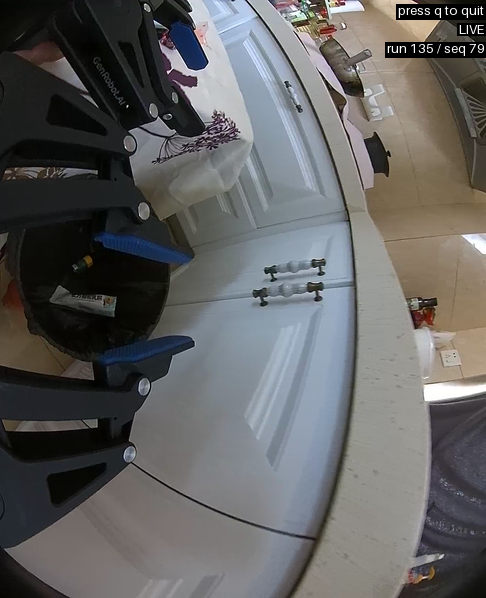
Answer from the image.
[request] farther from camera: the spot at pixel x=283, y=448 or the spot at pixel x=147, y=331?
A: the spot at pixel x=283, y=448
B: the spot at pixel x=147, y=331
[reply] B: the spot at pixel x=147, y=331
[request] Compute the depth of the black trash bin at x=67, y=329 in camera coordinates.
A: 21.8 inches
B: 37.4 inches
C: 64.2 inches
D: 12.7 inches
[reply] D: 12.7 inches
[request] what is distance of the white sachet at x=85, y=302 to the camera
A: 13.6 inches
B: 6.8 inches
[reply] A: 13.6 inches
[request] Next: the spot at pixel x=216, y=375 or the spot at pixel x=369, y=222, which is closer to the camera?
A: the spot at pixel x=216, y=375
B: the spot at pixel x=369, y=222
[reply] A: the spot at pixel x=216, y=375
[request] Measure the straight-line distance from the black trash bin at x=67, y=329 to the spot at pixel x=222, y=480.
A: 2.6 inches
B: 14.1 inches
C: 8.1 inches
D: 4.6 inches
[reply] B: 14.1 inches
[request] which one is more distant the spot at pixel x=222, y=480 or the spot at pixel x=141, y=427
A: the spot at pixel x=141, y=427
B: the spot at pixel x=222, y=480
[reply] A: the spot at pixel x=141, y=427
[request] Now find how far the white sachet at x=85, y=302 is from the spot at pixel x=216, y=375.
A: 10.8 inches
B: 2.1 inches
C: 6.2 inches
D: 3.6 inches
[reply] A: 10.8 inches
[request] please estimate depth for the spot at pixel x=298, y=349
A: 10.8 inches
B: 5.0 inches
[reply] A: 10.8 inches
